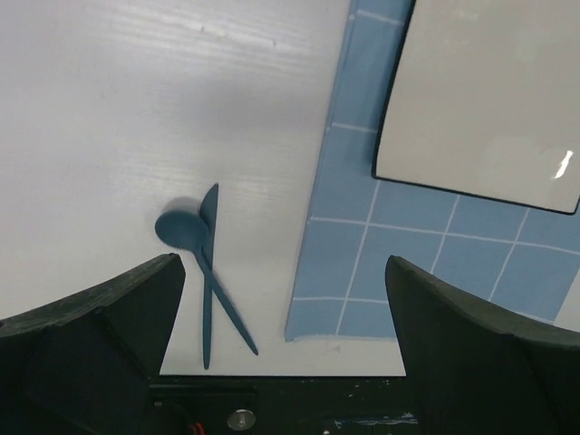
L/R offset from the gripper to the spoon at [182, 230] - Left: 9.0 cm
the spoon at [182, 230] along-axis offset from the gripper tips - 9.7 cm
